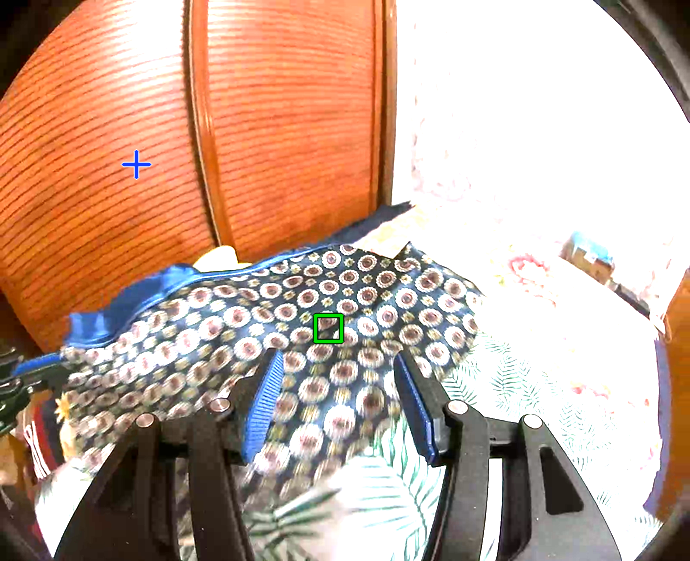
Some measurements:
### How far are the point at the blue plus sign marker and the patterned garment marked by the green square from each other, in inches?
~23.9 inches

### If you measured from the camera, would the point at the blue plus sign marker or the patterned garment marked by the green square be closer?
The patterned garment marked by the green square

